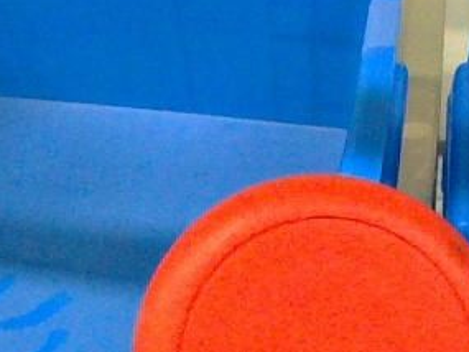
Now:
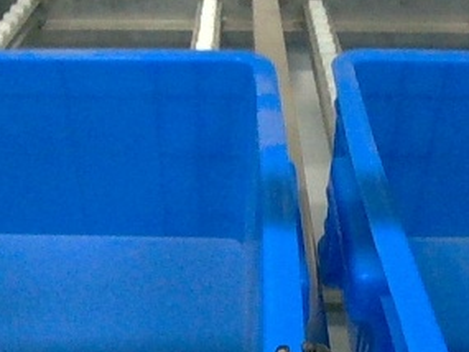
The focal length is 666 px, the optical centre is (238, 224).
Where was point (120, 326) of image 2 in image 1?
hidden
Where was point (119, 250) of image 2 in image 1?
[225, 134]
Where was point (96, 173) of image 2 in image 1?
[203, 50]
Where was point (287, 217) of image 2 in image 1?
[372, 148]
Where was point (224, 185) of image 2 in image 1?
[341, 72]
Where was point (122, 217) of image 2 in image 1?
[230, 99]
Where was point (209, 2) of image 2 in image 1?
out of view
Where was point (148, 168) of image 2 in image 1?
[258, 48]
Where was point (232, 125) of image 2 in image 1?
[353, 5]
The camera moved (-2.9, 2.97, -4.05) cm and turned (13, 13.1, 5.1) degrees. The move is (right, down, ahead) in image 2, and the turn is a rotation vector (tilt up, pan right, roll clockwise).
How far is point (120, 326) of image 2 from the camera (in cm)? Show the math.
Match in image 1: hidden, so can't triangulate
Depth by eye: about 46.2 cm
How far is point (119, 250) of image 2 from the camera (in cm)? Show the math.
Match in image 1: (225, 134)
Lens distortion: small
Without the rotation = (225, 134) rotated by (-13, -13.1, -5.1) degrees = (68, 294)
Parallax in x = 68 - 119 = -51 px
Pixels from centre = 68 - 238 = -170 px
Depth = (focal length * move right - pixels from centre * move ahead) / parallax = (666 * (-2.9) - (-170) * (-4.05)) / (-51) = (-1931.4 - 688.5) / (-51) = -2619.9 / (-51) = 51.4 cm
